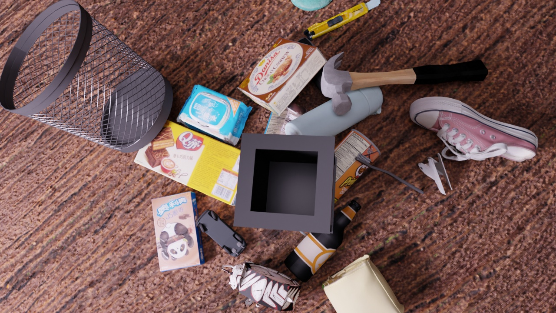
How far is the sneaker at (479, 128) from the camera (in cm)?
74.2
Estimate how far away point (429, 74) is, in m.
0.75
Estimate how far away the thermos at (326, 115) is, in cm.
77.3
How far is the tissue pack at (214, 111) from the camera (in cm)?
84.3
